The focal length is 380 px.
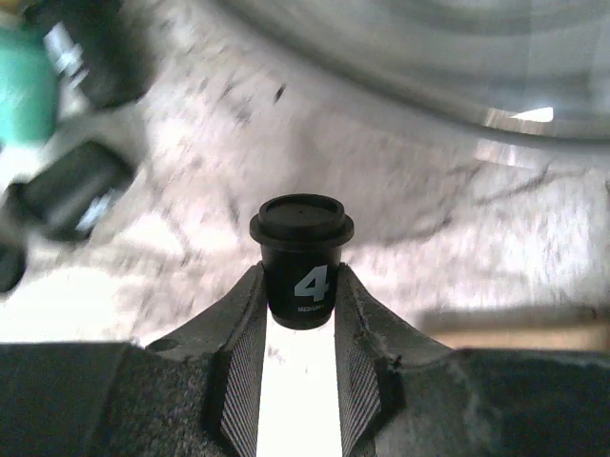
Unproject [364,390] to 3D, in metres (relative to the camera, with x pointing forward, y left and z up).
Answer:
(0.065, -0.010, -0.028)

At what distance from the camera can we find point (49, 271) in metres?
0.185

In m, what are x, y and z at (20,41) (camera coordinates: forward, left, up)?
(0.135, 0.104, 0.069)

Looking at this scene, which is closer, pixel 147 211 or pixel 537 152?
pixel 537 152

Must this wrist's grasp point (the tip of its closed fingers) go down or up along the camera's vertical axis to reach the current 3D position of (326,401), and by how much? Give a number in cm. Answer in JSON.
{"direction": "down", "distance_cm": 6.5}

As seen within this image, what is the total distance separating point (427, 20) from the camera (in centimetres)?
14.2

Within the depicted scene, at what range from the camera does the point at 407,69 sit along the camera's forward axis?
147 mm

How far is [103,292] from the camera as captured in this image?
184 millimetres

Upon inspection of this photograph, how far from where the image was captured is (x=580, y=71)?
0.140 meters

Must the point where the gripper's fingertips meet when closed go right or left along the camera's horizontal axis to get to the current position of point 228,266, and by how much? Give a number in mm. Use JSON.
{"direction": "left", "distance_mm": 31}

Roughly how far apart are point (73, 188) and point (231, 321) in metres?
0.100

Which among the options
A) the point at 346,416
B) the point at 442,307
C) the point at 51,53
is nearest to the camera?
the point at 346,416

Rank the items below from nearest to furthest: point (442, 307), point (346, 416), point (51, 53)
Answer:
point (346, 416) → point (51, 53) → point (442, 307)

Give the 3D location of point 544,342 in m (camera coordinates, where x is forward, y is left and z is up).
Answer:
(0.153, -0.098, -0.046)

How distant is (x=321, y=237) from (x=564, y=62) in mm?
115

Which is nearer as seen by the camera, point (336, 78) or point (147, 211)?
point (336, 78)

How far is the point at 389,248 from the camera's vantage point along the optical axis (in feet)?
0.533

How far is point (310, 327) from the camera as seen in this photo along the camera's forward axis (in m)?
0.139

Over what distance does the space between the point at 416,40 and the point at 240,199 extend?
3.79 inches

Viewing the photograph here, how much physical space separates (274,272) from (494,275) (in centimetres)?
9.7

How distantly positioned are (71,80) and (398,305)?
0.159 metres

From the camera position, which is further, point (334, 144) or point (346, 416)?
point (334, 144)

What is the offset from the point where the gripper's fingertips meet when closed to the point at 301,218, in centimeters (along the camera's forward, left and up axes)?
(-2.4, -0.4, 2.2)

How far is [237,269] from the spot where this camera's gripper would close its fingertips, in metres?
0.036

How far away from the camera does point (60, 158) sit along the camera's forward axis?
0.484 ft

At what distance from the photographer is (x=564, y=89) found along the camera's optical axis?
0.142 m

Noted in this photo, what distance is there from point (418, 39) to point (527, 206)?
80mm
